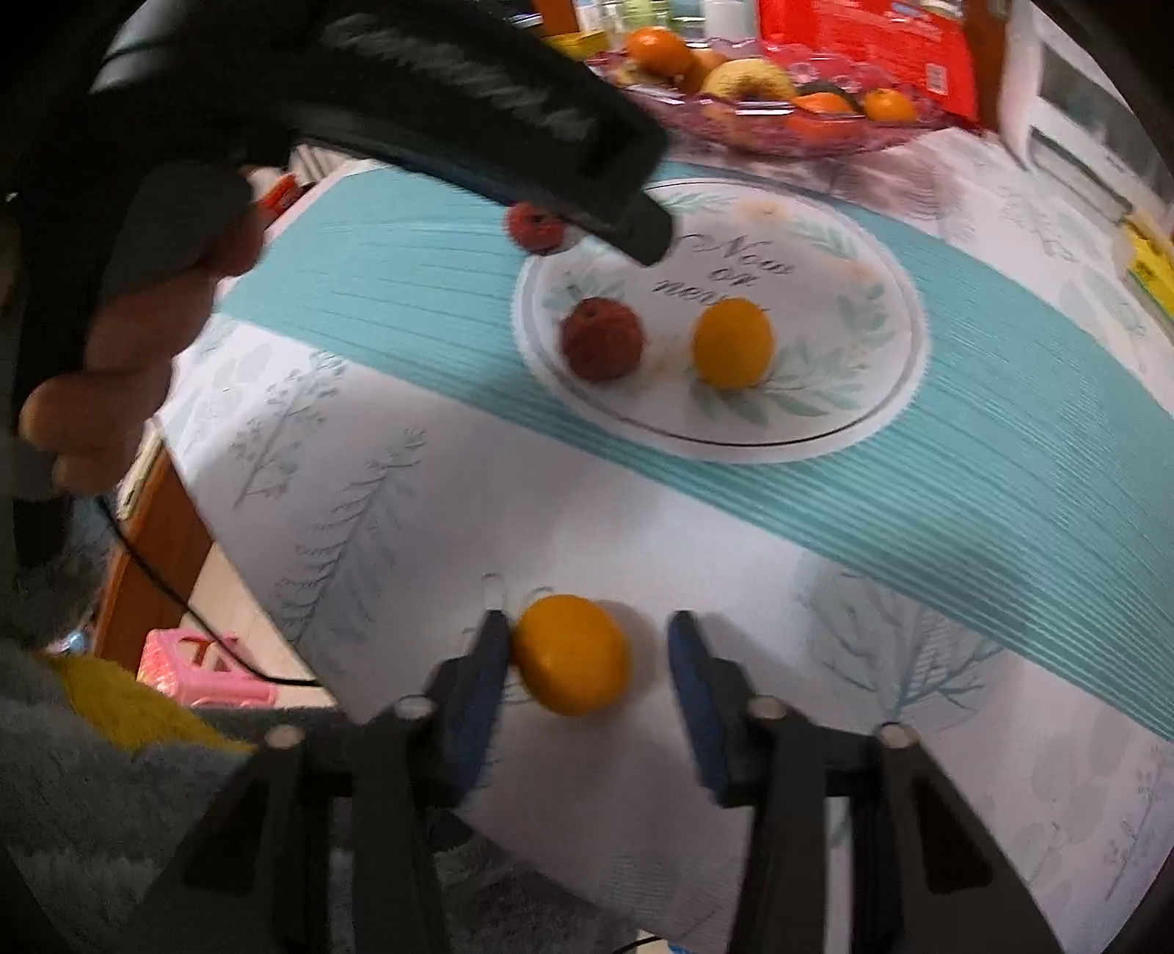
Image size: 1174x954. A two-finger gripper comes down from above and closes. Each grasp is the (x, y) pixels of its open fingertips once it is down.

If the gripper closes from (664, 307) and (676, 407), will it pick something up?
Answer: No

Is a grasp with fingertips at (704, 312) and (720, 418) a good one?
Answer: Yes

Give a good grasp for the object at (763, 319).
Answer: [[664, 352], [798, 371]]

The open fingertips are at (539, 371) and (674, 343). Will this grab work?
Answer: Yes

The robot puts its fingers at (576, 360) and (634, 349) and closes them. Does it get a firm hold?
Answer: No

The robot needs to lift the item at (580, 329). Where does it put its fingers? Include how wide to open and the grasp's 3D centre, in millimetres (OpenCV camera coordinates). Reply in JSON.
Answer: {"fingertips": [[540, 371], [671, 339]], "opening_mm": 54, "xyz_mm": [7, -60, 170]}

